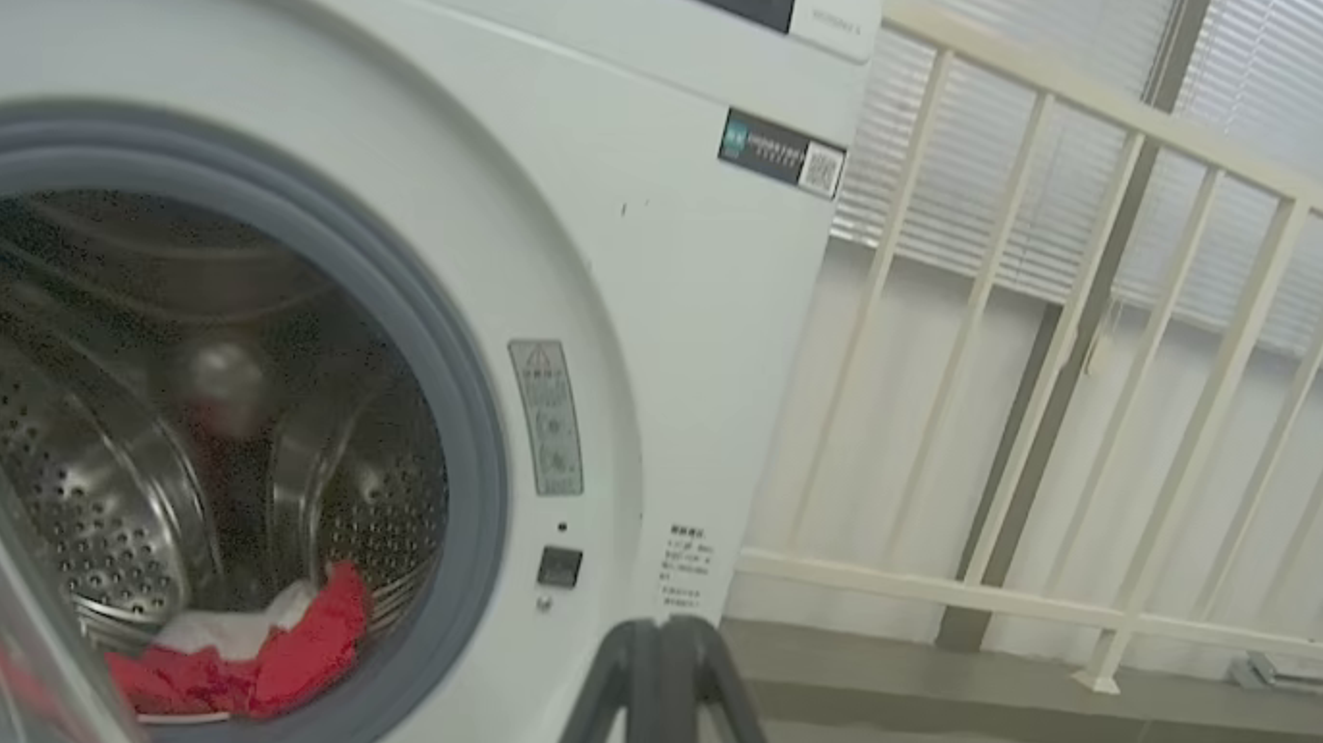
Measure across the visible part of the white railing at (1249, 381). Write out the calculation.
True size ≈ 83.2 cm
Edges: (1164, 640), (1316, 182)
Size in pixels = √((1316 − 1164)² + (640 − 182)²) = 483 px
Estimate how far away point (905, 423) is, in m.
1.563
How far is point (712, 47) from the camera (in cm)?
42.9
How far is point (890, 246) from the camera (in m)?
1.406
